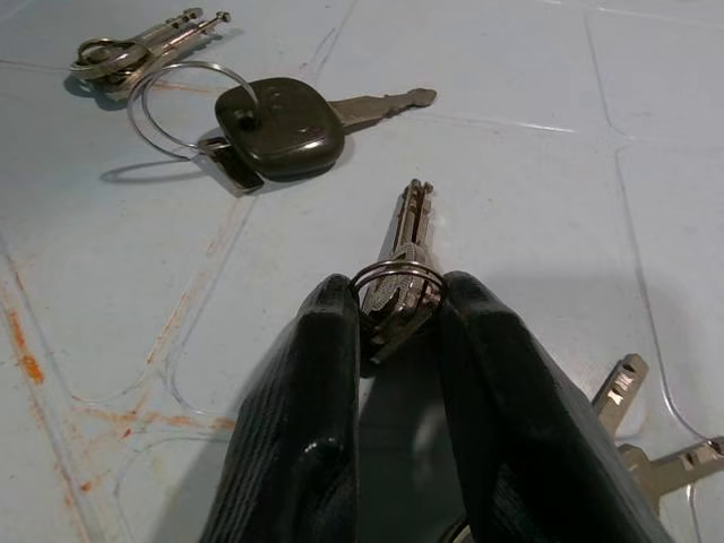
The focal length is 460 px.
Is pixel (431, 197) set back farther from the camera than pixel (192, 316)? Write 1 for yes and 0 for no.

1

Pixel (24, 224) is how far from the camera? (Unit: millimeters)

That's 123 millimetres.

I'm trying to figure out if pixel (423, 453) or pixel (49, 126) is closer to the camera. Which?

Pixel (423, 453) is closer.

